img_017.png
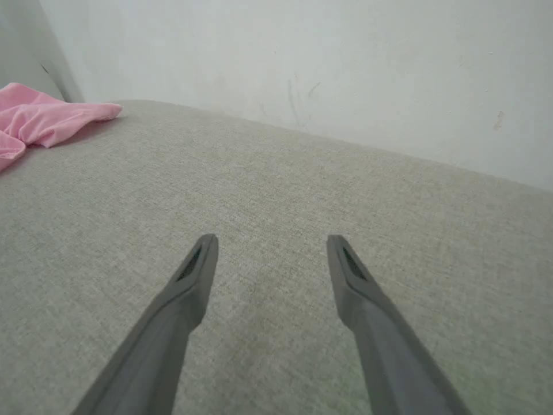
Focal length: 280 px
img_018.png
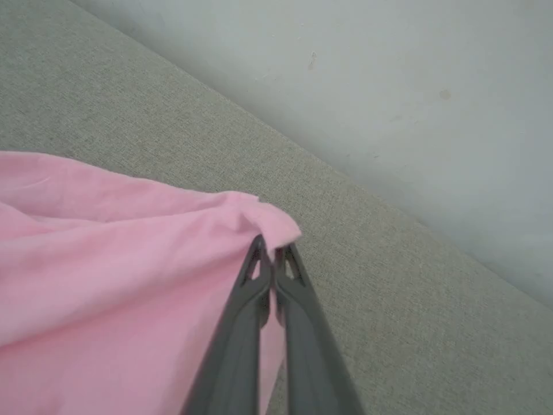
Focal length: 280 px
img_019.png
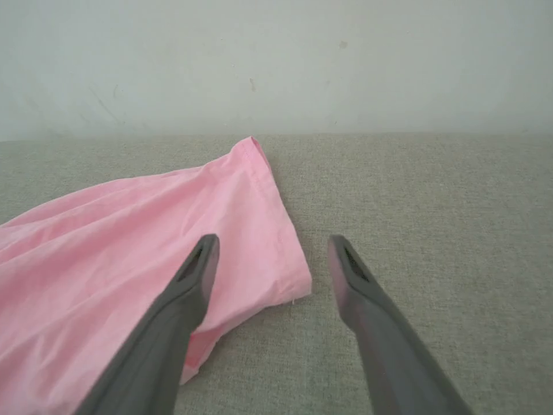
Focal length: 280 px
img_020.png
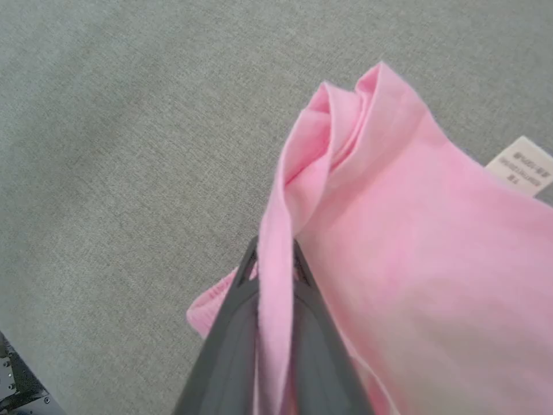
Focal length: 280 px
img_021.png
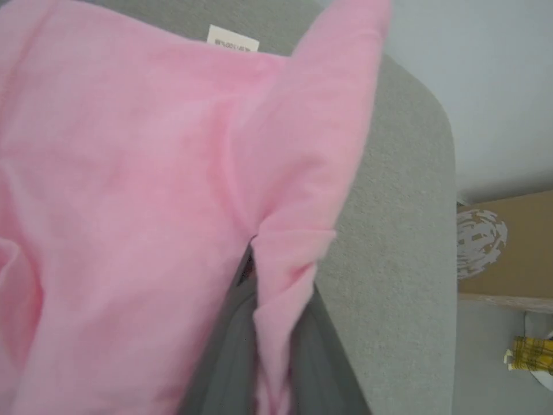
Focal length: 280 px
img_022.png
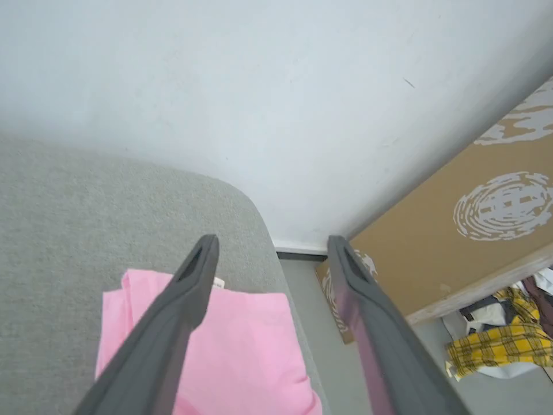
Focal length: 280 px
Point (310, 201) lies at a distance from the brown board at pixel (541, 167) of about 431 millimetres.
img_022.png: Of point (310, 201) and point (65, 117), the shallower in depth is point (65, 117).
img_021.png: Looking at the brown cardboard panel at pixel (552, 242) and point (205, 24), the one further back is the brown cardboard panel at pixel (552, 242).
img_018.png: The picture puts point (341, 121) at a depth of 326 millimetres.
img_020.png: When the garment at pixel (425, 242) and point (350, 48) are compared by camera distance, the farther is point (350, 48).
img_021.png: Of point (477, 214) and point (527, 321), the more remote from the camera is point (527, 321).
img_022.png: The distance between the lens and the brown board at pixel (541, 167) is 465 millimetres.
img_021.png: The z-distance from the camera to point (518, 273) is 624 millimetres.
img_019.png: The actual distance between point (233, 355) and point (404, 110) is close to 389 millimetres.
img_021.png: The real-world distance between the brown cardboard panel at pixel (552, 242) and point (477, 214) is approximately 176 millimetres.
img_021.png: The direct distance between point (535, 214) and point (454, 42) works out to 458 millimetres.
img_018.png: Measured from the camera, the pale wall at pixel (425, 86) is 246 millimetres away.
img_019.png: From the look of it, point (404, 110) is 406 millimetres from the camera.
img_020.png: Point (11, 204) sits 179 millimetres from the camera.
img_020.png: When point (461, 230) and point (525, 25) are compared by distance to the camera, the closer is point (461, 230).
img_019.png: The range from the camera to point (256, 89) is 411 millimetres.
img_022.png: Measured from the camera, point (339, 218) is 802 millimetres away.
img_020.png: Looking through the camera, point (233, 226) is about 152 millimetres away.
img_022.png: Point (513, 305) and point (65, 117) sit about 1246 millimetres from each other.
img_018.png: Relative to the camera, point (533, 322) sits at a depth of 249 millimetres.
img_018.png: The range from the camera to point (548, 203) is 274 millimetres.
